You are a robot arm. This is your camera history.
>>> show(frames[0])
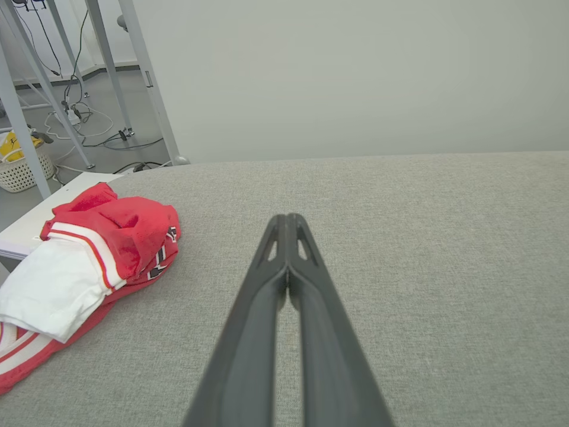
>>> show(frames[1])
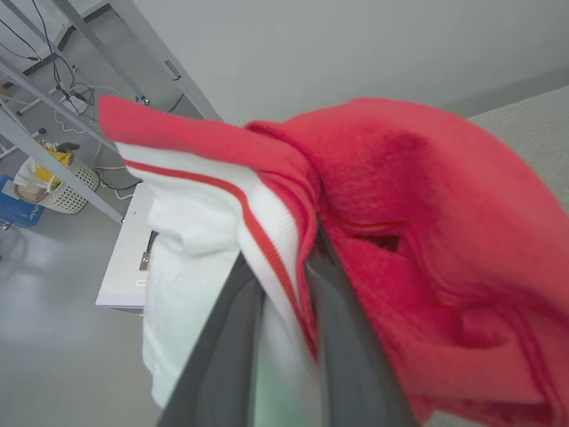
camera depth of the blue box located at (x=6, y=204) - 110.9 cm.
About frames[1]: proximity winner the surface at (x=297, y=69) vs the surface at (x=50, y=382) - The surface at (x=297, y=69).
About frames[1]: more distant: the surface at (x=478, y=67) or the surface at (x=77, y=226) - The surface at (x=77, y=226).
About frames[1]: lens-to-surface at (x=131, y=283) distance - 63.8 cm.
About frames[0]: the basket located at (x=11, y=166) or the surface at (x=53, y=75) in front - The basket located at (x=11, y=166).
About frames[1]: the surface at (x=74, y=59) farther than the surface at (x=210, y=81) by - 155.2 cm.
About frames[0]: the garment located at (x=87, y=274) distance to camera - 23.7 cm.
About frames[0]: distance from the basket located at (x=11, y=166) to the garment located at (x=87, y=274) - 126.9 cm.
